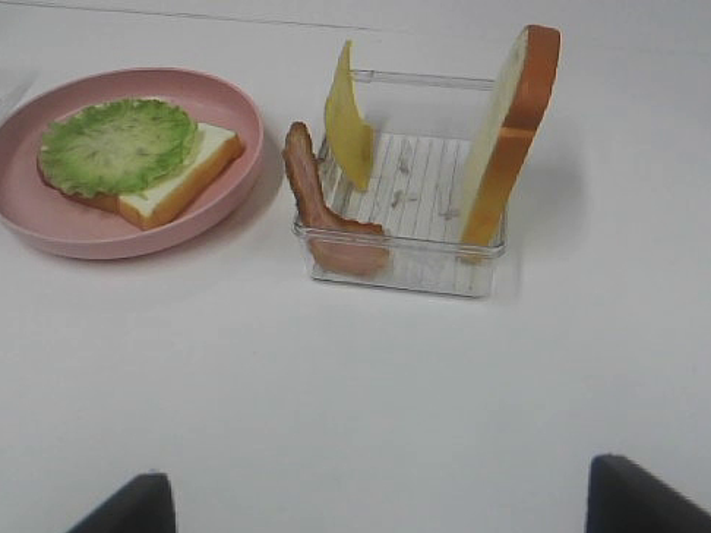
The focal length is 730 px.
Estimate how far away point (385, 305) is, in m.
0.475
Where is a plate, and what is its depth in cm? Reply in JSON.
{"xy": [59, 226], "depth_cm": 51.5}
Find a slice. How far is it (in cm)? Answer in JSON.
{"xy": [521, 95], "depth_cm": 41.0}
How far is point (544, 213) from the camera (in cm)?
53.0
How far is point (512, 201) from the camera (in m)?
0.539
